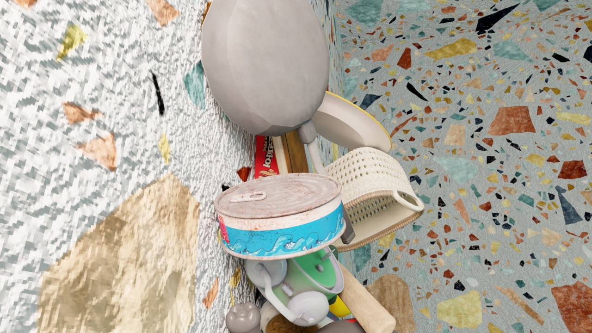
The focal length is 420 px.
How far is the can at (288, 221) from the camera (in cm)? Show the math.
Edges: (219, 226), (342, 207)
True span: about 12.8 cm
Span in the image = sqrt((342 - 219)^2 + (226 - 207)^2) = 124 px
Distance from the camera = focal length * true span / span in the image = 420 * 12.8 / 124 = 43.4 cm
